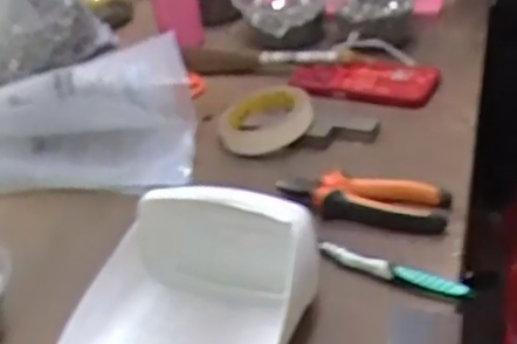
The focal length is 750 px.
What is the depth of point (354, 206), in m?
0.648
